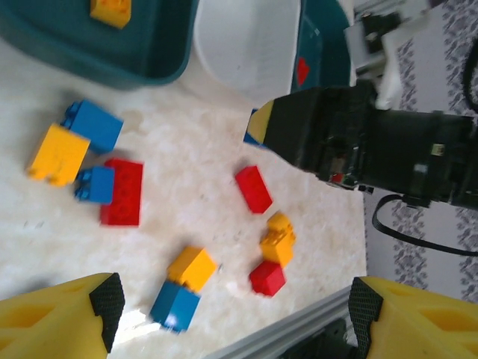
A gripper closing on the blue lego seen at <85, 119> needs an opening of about 0.03 m.
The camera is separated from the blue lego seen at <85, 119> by 0.25 m.
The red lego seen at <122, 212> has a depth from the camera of 0.28 m.
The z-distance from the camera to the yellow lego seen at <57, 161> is 0.23 m.
